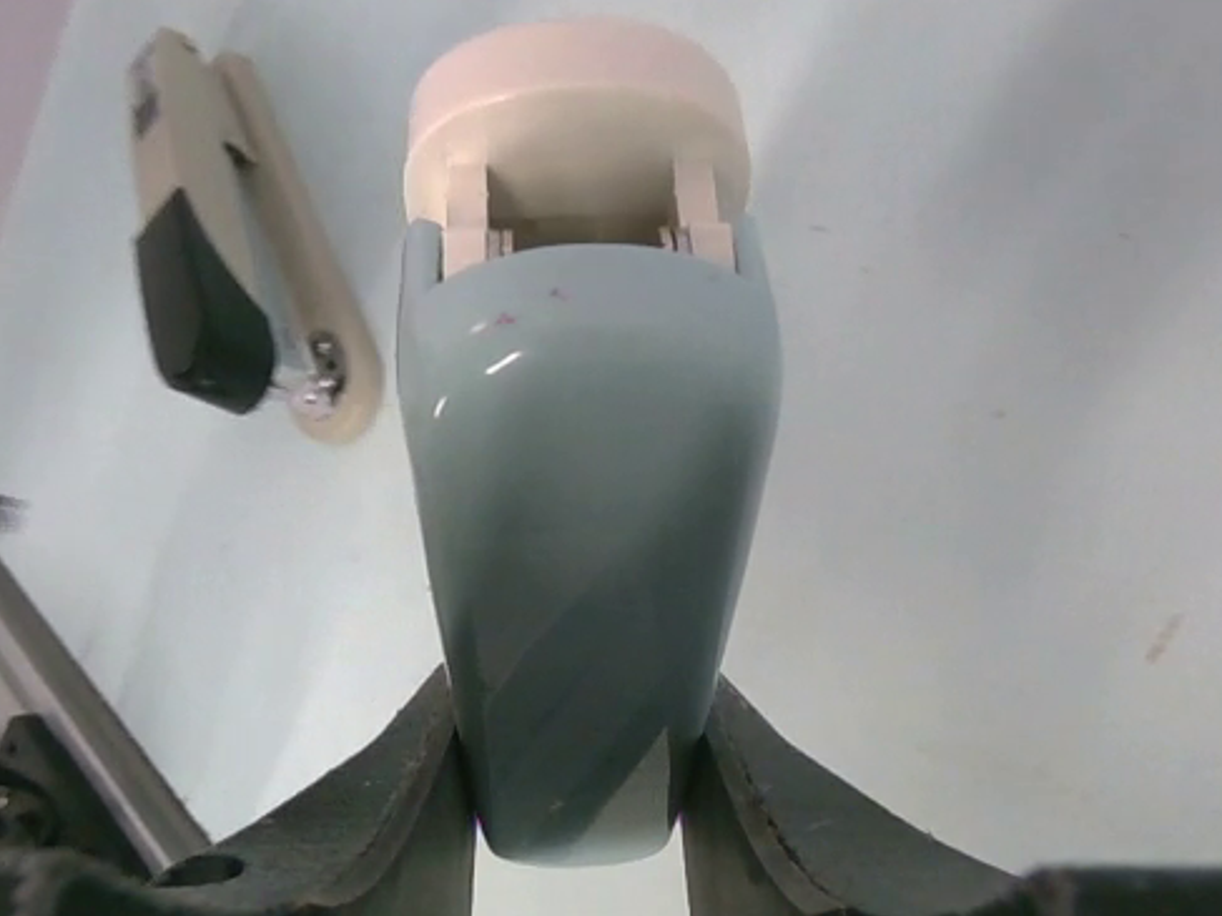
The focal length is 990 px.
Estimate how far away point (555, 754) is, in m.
0.110
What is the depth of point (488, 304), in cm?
7.4
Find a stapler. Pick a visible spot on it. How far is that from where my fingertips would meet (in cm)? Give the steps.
Where the fingertips would meet: pixel (580, 682), depth ≈ 14.9 cm
Stapler: pixel (252, 307), depth ≈ 28.0 cm
Forward = object depth - fingertip depth = 28.0 - 14.9 = 13.1 cm
Right of the fingertips ≈ -9.5 cm
Down from the fingertips ≈ -9.2 cm
Distance = √(forward² + right² + down²) = √(13.1² + (-9.5)² + (-9.2)²) = 18.6 cm
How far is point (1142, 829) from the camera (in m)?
0.190
